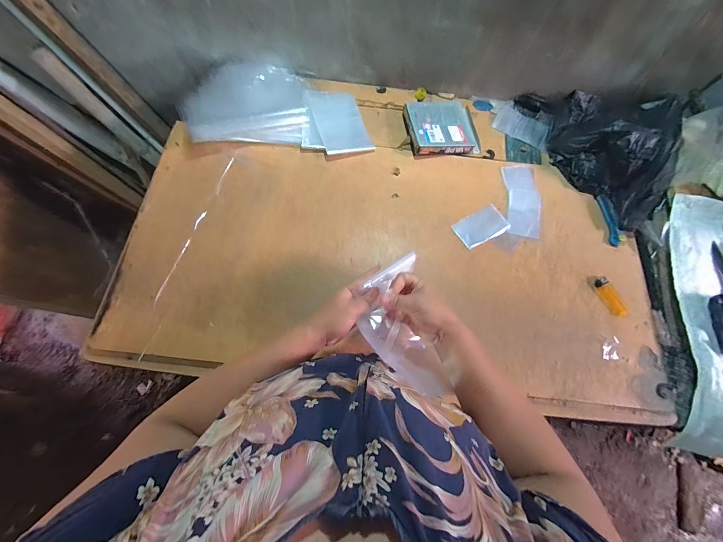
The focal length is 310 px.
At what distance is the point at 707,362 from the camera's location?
538mm

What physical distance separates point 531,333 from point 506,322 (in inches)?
1.81

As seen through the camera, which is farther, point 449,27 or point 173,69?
point 173,69

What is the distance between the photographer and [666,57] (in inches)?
24.96

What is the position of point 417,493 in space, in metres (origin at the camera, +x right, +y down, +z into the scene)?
(0.038, 0.151, 0.210)

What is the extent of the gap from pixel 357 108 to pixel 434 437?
738 millimetres

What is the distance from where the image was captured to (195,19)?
0.70 m

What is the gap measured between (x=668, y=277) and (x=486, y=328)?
395 millimetres

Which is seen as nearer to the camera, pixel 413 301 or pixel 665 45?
pixel 413 301

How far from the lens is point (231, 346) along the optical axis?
0.54 metres

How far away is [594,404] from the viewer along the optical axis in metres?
0.54

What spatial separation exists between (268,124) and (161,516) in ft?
2.29

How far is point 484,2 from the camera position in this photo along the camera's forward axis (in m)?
0.58

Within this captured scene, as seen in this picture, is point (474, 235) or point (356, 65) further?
point (356, 65)

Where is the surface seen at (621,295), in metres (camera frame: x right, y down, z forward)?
(0.519, 0.048, 0.618)

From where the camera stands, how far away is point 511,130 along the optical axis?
759 mm

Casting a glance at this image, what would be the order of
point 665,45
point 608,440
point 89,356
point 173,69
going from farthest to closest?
point 608,440 > point 173,69 > point 665,45 > point 89,356

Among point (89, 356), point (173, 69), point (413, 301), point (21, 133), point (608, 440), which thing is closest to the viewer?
point (413, 301)

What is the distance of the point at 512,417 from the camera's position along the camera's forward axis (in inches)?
13.73

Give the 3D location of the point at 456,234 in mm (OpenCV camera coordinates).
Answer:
(198, -76, 645)

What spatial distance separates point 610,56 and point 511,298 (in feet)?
1.82

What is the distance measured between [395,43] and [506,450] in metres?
0.78

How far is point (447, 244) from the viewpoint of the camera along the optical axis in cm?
63.8
